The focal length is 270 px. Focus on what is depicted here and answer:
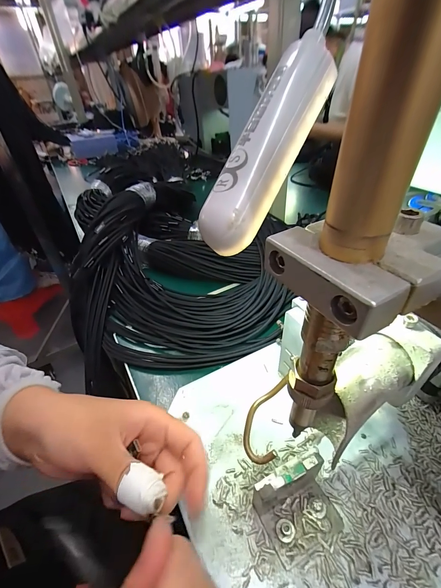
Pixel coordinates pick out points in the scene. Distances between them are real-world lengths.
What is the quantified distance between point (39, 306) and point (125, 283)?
1.302m

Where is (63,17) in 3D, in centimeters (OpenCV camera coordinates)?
(-88.6, -156.5, 154.3)

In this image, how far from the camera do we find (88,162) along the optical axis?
1164 millimetres

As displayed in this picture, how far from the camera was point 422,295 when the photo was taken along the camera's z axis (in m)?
0.074

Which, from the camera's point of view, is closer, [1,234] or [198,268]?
[198,268]

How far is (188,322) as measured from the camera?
0.351m

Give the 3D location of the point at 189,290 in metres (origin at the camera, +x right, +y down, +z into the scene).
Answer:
(-0.047, -0.005, 0.414)

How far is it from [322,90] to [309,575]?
262 millimetres

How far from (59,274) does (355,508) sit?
3.601 feet

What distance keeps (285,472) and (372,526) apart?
0.076 metres

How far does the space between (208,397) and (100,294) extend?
0.785 ft

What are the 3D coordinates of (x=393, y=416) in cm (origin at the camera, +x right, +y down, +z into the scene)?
(15.5, 11.0, 24.4)

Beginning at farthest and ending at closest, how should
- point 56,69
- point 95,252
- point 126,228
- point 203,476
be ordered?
point 56,69 > point 126,228 > point 95,252 > point 203,476

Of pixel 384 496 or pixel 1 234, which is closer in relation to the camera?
pixel 384 496

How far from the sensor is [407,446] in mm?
225

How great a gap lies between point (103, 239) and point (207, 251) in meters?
0.157

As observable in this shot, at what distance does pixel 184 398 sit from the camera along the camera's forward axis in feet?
0.877

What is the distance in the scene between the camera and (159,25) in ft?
3.084

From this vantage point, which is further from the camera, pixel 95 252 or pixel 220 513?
pixel 95 252

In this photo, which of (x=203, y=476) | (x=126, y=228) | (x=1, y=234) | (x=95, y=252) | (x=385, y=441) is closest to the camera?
(x=203, y=476)

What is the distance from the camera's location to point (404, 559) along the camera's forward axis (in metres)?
0.174

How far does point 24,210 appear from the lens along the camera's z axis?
877 mm

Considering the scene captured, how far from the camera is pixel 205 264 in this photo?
1.415ft
